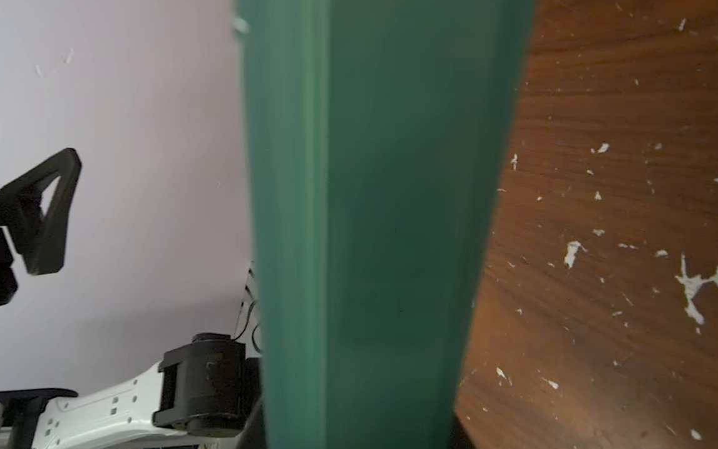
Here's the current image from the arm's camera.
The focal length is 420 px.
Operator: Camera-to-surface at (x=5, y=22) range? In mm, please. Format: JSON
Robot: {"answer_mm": 527}
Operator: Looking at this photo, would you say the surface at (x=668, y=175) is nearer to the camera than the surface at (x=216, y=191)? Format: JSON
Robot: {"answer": true}
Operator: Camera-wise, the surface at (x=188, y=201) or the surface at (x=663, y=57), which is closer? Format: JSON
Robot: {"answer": "surface at (x=663, y=57)"}
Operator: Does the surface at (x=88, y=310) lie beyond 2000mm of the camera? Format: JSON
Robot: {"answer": false}
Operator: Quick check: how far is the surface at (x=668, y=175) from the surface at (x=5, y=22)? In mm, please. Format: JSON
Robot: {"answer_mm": 751}
